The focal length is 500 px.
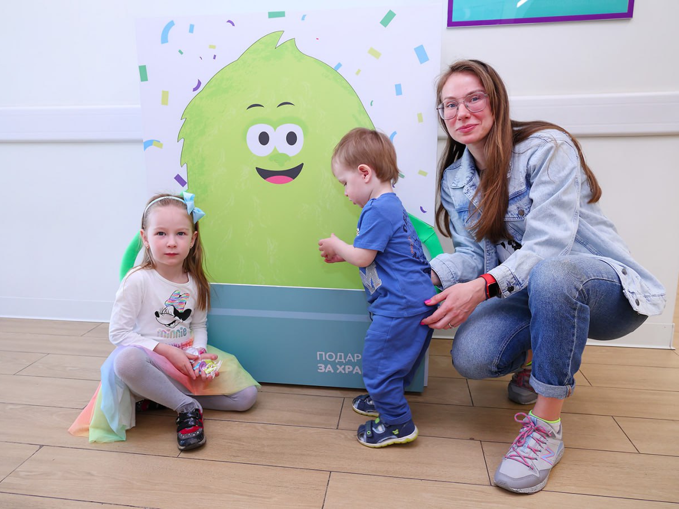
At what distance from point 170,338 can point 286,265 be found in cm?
36

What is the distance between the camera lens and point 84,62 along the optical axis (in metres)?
1.75

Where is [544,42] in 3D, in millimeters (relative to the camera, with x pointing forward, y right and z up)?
(1522, 626, 647)

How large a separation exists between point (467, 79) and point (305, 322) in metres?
0.74

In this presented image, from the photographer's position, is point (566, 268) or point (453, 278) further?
point (453, 278)

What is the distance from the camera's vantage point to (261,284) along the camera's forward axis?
140 cm

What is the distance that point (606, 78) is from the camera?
1.52 meters

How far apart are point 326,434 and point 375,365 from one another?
0.22m

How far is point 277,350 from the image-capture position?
4.64 feet

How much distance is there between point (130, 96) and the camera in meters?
1.74

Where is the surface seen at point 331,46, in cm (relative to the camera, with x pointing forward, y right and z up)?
(128, -2, 53)

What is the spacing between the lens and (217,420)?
4.12 feet

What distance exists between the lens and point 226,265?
1404 millimetres

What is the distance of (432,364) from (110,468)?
0.95 metres

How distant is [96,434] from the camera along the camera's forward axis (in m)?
1.17

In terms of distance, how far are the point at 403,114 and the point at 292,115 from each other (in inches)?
11.5

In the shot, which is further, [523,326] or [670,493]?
[523,326]

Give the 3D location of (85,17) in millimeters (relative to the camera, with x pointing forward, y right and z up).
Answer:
(1718, -878, 821)

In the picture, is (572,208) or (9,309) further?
(9,309)

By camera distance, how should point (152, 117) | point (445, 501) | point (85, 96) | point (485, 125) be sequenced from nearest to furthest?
point (445, 501) < point (485, 125) < point (152, 117) < point (85, 96)

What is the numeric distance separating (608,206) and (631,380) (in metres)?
0.54

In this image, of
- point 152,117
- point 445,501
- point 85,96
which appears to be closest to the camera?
point 445,501

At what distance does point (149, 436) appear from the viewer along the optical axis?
1189 millimetres
